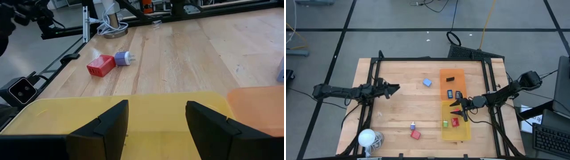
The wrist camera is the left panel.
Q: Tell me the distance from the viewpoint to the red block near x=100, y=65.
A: 33.4cm.
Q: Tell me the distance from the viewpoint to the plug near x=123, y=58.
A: 34.9cm.
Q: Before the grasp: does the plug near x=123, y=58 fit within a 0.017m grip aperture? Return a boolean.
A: False
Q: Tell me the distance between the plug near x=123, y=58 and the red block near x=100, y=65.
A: 5.6cm.
